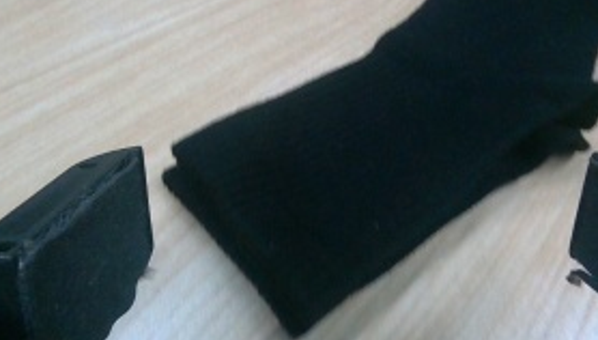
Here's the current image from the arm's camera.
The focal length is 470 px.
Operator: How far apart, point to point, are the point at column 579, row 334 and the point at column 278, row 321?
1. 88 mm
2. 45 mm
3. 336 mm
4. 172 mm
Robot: 1. 88 mm
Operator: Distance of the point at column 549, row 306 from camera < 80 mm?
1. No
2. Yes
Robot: 1. No
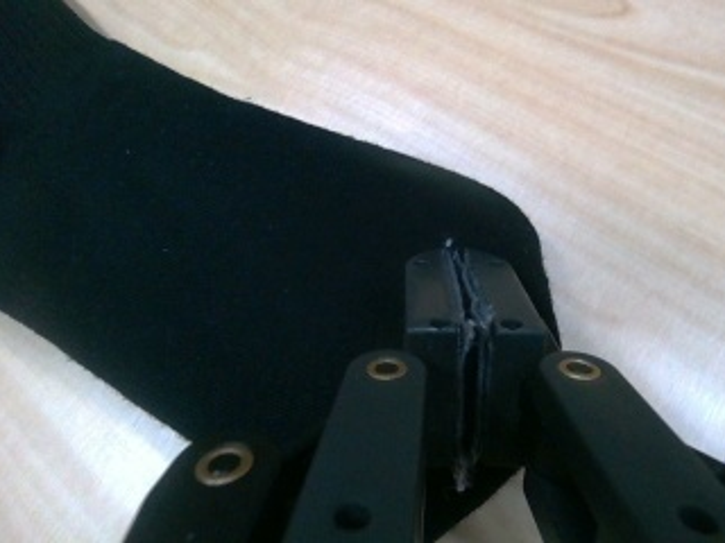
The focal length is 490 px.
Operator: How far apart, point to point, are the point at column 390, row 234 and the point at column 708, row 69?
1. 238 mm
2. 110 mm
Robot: 2. 110 mm
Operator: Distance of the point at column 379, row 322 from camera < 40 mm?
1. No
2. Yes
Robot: 1. No
